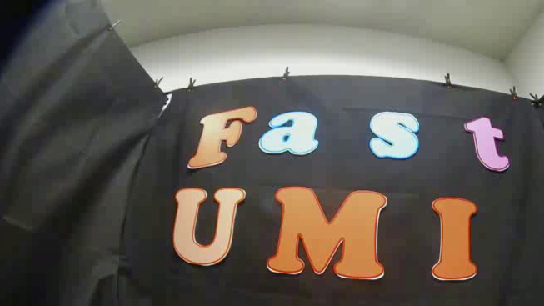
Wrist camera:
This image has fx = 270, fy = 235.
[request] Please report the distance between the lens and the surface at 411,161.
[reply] 30.9 inches
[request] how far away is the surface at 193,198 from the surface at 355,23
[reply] 75.4 inches
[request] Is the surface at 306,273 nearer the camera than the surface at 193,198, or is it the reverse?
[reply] The surface at 306,273
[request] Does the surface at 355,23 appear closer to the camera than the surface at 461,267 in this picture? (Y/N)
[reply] N
